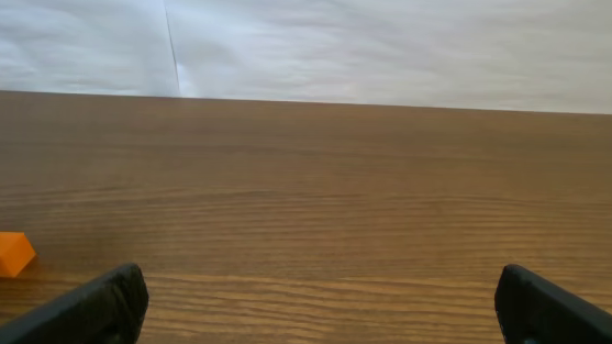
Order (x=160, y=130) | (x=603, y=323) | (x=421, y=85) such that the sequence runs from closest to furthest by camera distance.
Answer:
1. (x=603, y=323)
2. (x=160, y=130)
3. (x=421, y=85)

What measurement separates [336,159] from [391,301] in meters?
0.219

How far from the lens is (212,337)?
26.2 centimetres

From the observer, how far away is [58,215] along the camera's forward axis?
36.9 centimetres

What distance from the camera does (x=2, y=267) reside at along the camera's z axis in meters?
0.300

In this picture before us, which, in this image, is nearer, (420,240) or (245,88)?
(420,240)

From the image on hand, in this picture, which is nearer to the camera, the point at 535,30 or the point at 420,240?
the point at 420,240

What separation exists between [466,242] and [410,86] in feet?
1.084

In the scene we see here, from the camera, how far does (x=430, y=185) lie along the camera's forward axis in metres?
0.425

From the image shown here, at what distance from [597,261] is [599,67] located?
40.4 centimetres

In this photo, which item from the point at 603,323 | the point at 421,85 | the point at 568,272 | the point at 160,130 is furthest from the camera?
the point at 421,85

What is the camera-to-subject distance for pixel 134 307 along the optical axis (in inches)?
3.79

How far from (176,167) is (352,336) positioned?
295 millimetres

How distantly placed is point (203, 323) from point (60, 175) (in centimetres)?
28.4

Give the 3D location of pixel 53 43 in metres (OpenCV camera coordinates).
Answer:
(-0.402, -0.205, 0.588)

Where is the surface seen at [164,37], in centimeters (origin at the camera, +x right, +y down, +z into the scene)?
(-22.2, -21.1, 57.3)

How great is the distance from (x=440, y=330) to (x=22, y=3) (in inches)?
27.82

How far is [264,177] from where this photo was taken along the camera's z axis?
1.417 ft

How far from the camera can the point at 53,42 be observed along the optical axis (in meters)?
0.587

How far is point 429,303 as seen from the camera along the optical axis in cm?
28.7

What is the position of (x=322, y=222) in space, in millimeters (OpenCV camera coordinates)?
(17, 52, 368)

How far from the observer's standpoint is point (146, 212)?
37.6cm

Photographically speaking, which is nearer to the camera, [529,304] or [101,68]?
[529,304]
